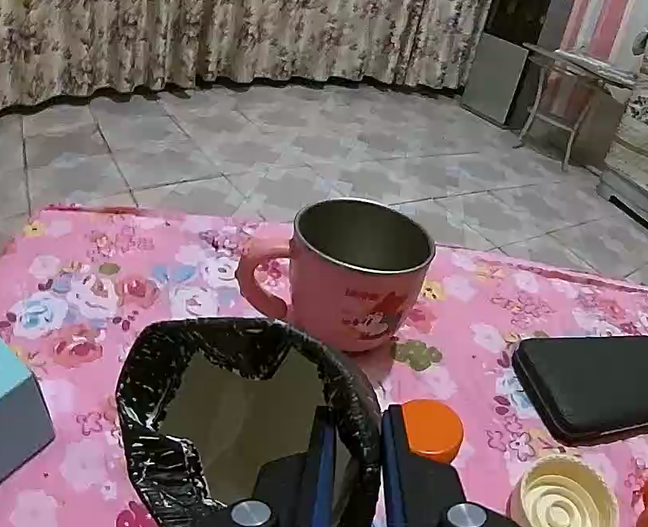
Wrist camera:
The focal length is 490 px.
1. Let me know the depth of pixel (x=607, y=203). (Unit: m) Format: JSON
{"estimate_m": 2.00}
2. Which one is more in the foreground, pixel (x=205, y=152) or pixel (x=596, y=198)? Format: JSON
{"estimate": "pixel (x=205, y=152)"}
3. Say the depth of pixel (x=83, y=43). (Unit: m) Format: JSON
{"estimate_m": 1.71}
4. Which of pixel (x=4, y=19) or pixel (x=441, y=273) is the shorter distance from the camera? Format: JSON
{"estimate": "pixel (x=441, y=273)"}
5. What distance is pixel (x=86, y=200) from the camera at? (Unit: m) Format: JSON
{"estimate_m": 1.25}
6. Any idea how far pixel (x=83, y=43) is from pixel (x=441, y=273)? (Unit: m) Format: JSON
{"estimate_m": 1.97}
